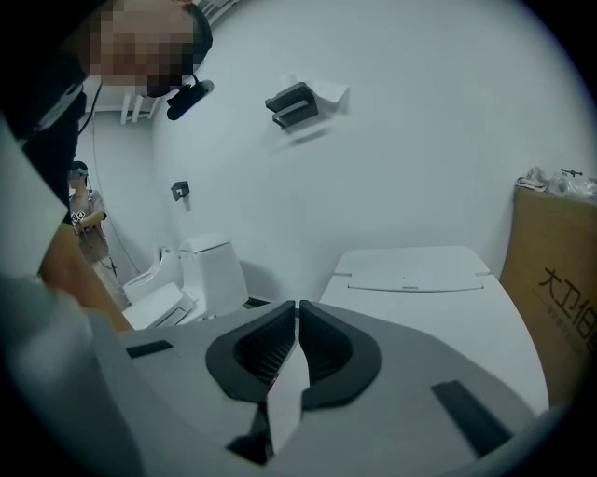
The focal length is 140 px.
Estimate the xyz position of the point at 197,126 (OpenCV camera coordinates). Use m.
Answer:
(-0.716, -0.770, 0.714)

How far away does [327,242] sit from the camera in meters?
0.580

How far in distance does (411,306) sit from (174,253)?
65.84 inches

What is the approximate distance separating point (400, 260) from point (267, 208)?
57.5cm

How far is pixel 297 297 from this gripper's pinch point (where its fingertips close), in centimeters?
73.8

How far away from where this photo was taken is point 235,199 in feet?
2.441

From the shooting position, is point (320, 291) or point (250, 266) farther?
point (250, 266)

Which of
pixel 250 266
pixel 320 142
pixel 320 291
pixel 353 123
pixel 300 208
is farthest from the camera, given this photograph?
pixel 250 266

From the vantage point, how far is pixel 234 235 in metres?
0.847

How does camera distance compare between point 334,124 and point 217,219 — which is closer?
point 334,124

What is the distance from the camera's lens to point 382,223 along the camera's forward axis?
0.457 metres

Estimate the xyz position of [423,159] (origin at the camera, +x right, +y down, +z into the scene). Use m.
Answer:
(0.390, -0.241, 0.330)

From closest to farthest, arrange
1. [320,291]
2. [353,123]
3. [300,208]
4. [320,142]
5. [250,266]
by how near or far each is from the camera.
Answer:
[353,123]
[320,142]
[300,208]
[320,291]
[250,266]

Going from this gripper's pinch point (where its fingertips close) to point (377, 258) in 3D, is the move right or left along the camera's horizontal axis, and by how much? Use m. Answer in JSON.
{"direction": "right", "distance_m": 0.239}

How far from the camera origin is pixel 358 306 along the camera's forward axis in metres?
0.254

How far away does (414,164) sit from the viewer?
349 millimetres

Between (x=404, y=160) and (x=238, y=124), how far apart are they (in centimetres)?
75.3

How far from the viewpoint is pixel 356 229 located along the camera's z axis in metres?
0.508

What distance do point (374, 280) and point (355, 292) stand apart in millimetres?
59

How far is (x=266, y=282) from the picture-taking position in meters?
0.856

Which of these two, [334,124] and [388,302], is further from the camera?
[334,124]

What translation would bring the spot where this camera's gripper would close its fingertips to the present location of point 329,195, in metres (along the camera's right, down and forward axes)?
(0.120, -0.205, 0.405)

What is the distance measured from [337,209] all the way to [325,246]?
0.548 ft

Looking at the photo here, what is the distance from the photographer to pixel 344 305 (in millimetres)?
267

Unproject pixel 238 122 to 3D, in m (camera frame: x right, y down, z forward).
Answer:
(-0.310, -0.576, 0.572)

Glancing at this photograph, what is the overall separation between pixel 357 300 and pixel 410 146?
481 millimetres

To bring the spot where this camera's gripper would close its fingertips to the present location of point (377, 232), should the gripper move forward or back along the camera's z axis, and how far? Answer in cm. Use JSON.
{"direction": "forward", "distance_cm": 37.0}
